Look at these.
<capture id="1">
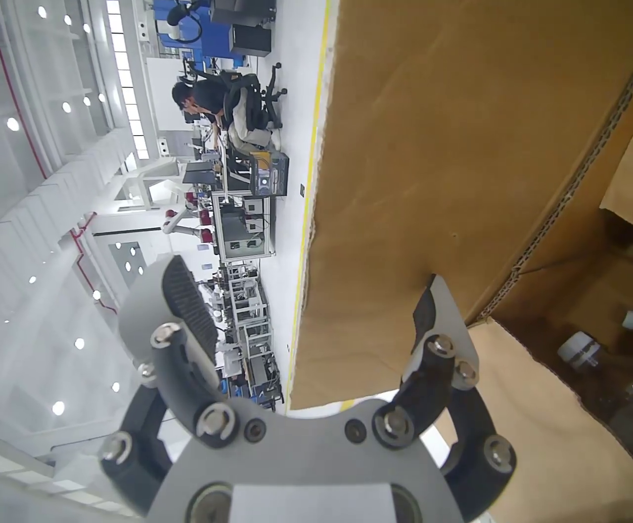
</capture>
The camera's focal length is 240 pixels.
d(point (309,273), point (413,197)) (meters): 0.05
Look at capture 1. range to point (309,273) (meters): 0.10
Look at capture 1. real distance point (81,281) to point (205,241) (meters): 3.65
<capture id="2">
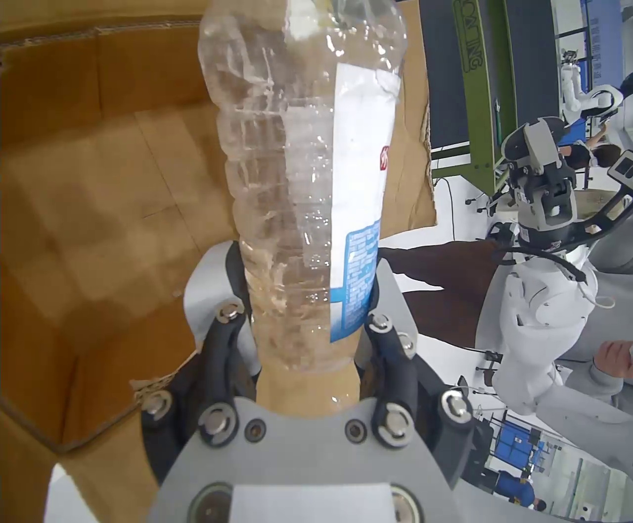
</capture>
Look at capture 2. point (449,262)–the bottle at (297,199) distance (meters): 0.88
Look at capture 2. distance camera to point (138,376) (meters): 0.20
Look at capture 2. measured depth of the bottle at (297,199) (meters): 0.08
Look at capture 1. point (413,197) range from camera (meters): 0.09
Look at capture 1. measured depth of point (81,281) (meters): 4.84
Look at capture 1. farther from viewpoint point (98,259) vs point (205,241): point (98,259)
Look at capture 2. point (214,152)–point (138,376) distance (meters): 0.28
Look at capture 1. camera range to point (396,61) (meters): 0.06
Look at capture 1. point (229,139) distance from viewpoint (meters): 3.07
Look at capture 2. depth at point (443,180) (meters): 2.24
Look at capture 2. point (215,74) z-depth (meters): 0.07
